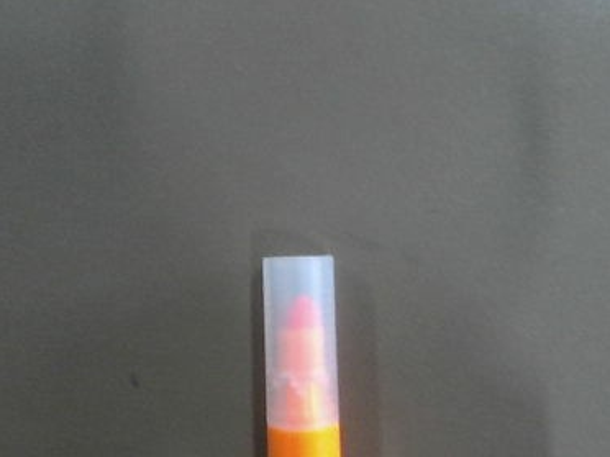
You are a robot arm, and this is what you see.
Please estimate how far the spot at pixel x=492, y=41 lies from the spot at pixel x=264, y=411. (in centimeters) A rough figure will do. 10 cm
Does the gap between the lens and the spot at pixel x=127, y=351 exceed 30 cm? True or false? false
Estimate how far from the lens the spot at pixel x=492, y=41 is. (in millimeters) 174 mm
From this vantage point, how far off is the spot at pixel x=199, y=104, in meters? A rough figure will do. 0.18 m
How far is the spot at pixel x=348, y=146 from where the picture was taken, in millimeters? 174 mm
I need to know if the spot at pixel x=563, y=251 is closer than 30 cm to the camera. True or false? true
